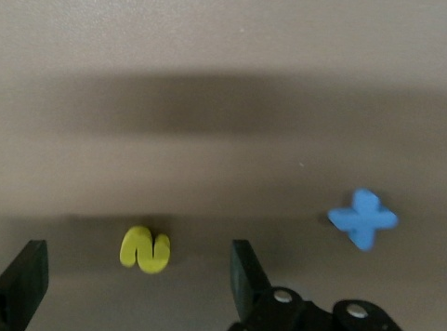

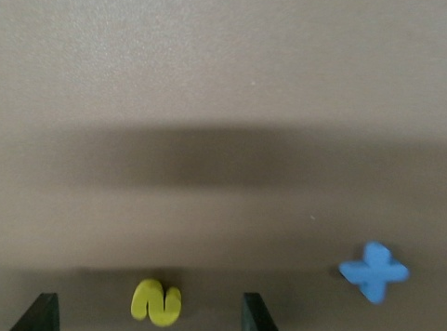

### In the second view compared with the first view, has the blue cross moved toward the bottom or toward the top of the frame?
Toward the bottom.

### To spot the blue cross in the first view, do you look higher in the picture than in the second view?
Yes.

